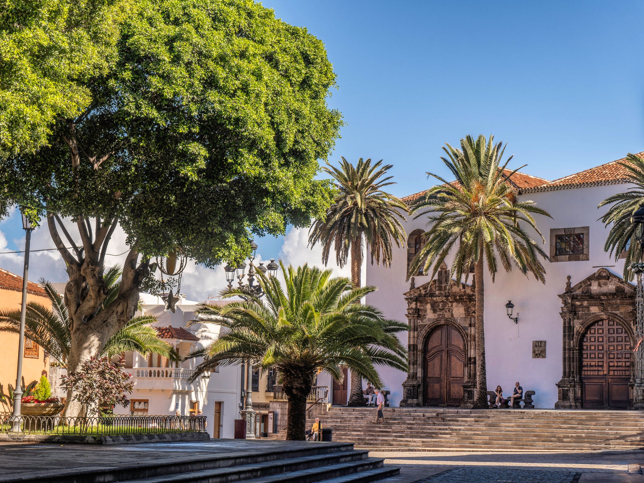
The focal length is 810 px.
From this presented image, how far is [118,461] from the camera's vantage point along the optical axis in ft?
36.8

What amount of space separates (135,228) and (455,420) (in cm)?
1620

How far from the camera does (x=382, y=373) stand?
125 ft

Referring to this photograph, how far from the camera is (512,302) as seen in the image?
3496 centimetres

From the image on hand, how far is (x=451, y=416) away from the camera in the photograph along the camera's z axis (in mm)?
29768

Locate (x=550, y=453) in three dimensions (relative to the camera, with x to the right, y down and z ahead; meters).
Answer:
(6.68, 6.20, 23.52)

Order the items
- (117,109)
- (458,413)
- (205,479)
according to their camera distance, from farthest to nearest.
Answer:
(458,413)
(117,109)
(205,479)

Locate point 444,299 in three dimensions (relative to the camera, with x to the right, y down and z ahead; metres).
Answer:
(5.56, 2.64, 36.59)

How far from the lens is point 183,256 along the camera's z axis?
64.0 feet

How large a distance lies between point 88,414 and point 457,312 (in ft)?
69.1

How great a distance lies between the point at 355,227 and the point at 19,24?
73.8 feet

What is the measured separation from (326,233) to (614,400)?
1393 cm

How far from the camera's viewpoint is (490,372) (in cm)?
3494

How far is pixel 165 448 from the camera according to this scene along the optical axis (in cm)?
1487

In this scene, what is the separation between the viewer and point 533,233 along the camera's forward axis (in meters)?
34.8

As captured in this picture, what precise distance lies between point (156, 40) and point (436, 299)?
23181mm

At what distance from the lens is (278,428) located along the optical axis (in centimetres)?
3218

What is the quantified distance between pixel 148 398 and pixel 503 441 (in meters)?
15.8

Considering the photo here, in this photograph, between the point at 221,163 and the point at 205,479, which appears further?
the point at 221,163

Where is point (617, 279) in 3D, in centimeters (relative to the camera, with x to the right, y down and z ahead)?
(1184, 153, 3225)

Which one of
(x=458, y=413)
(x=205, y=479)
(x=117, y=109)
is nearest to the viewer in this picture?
(x=205, y=479)

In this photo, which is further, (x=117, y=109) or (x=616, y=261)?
(x=616, y=261)

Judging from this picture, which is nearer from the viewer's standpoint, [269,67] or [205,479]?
[205,479]
